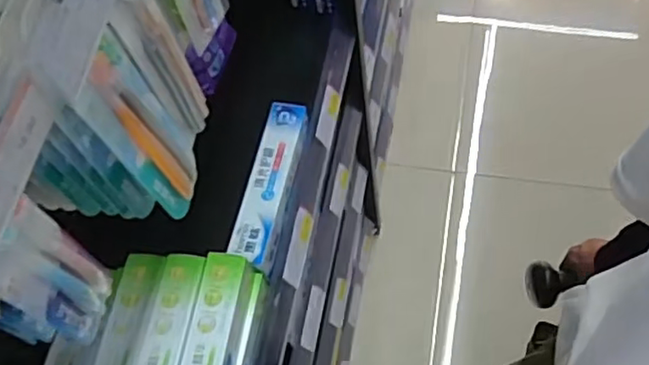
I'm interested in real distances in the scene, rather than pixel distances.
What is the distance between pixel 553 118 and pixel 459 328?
946 mm

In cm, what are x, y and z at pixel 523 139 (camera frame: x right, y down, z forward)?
(74.6, -15.9, 223.9)

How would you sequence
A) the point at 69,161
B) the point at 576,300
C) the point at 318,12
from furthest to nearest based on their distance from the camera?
the point at 318,12 → the point at 576,300 → the point at 69,161

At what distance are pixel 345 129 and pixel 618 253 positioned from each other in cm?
59.0

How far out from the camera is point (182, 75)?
1.883ft

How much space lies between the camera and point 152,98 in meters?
0.514

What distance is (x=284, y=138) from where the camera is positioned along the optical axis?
80.9 cm

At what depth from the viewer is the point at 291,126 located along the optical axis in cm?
81.9

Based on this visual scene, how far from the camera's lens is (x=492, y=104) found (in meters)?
2.238

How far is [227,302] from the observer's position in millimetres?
662

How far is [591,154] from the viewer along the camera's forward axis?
2.234 metres

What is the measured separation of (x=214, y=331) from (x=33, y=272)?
0.829ft

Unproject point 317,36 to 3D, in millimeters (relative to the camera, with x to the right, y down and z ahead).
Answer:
(-7, -237, 1037)

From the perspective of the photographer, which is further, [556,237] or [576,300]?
[556,237]

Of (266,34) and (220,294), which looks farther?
(266,34)

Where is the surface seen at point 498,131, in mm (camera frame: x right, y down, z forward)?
(644, -187, 2224)

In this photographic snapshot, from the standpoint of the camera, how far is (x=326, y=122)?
3.044 feet

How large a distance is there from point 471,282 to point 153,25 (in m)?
1.543

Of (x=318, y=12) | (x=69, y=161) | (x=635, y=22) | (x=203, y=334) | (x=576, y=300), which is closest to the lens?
(x=69, y=161)

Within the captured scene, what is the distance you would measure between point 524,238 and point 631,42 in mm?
952

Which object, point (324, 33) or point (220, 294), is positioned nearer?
point (220, 294)

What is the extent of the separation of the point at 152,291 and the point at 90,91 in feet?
1.009

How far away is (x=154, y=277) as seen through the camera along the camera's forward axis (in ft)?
2.232
